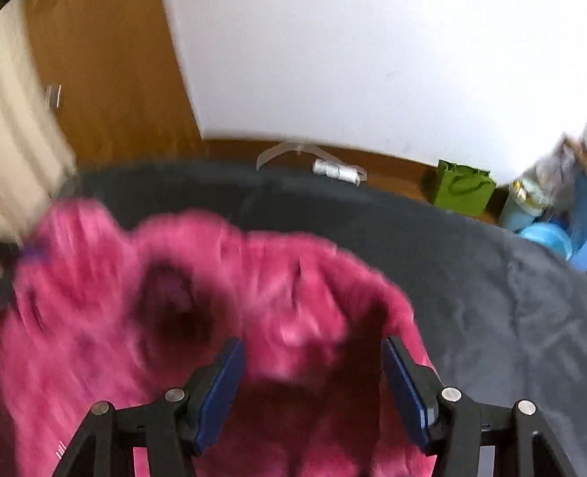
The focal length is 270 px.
Judge whether pixel (288,67) lies more than 250 centimetres away from the camera.
no
Depth order question: does pixel (364,143) come after pixel (449,469) going away from the camera?
yes
What's the depth to pixel (514,172) (centimeters)? No need to be exact. Write numbers in words.
one hundred centimetres
From where this photo was taken, how far away is the green bag at (462,192) (centimeters)? No need to be exact. Write numbers in words.
one hundred five centimetres
